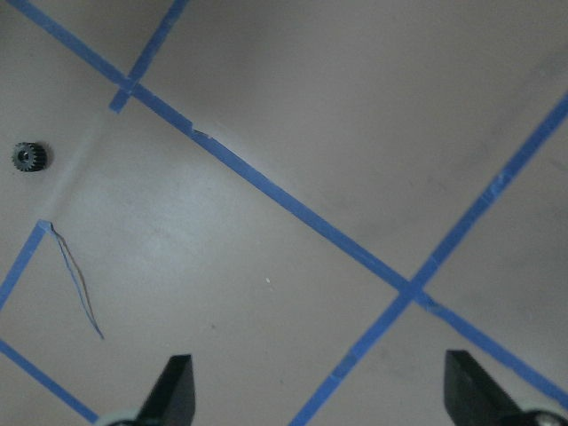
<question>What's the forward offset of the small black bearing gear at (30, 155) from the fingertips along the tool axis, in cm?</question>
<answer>15.1 centimetres</answer>
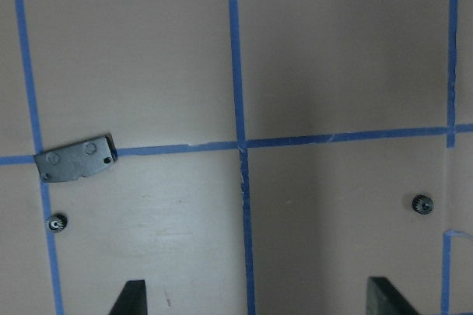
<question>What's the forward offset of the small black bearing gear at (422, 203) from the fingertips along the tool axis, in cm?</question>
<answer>21.9 centimetres</answer>
